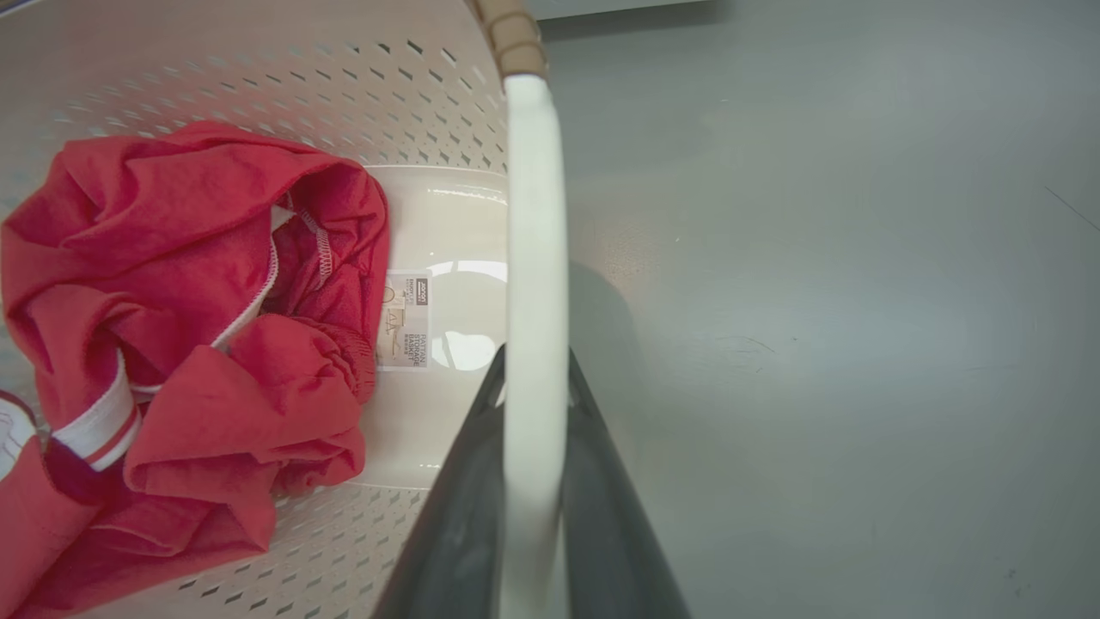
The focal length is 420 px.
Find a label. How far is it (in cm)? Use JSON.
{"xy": [405, 319], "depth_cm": 24.4}
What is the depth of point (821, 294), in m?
0.21
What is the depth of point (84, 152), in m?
0.16
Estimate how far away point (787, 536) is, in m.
0.21
